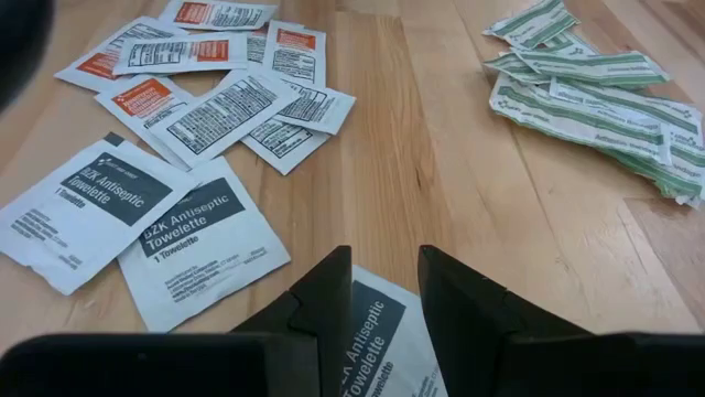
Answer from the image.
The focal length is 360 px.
From the camera's view, which side of the white paper packet located at (294, 51), left or right, is nearer to the gripper?
Right
Panning which way, left or right, would bring the white antiseptic towelette packet located at (209, 248) through the centre of the view before it exits?
Left
If this photo were mirrored left to right, would the white antiseptic towelette packet located at (209, 248) end up on the left half?
No
